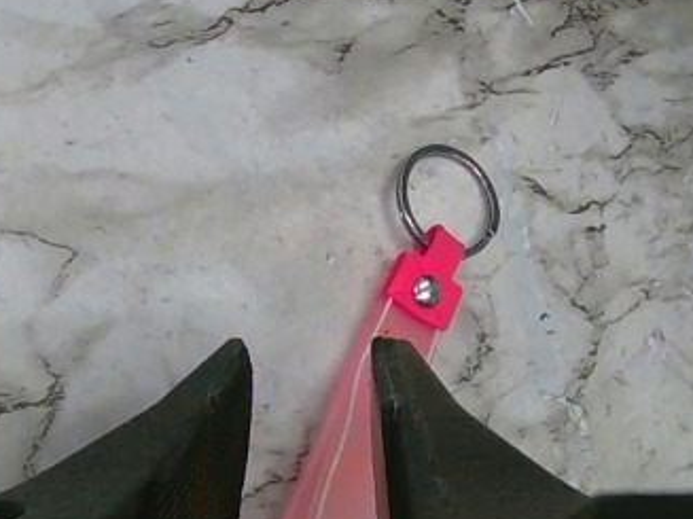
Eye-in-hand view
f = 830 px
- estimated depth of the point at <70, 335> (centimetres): 17.2
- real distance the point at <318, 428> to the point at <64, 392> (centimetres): 5.6
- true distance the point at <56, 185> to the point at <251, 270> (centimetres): 4.6
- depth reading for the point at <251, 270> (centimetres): 18.9
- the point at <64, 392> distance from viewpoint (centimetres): 17.0
